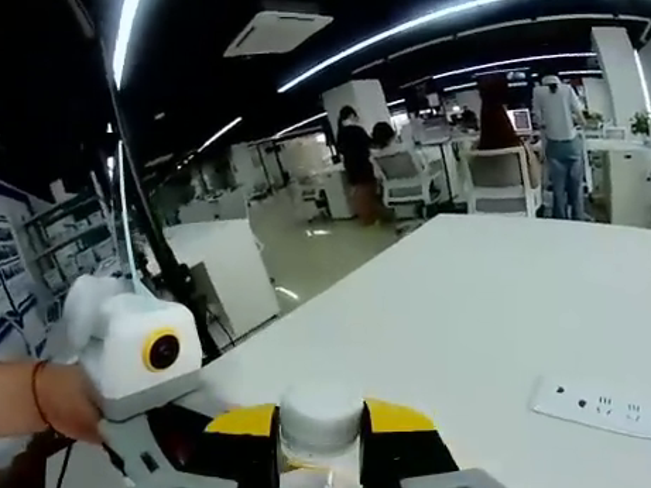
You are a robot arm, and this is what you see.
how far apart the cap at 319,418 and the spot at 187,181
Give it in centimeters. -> ~532.0 cm.
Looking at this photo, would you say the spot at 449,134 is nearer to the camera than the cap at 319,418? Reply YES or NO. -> NO.
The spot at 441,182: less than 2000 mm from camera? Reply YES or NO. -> NO.
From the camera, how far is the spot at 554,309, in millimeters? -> ~344 mm.
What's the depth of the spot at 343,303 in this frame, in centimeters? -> ~55.4 cm.
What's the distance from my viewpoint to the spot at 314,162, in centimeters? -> ~522.5 cm.
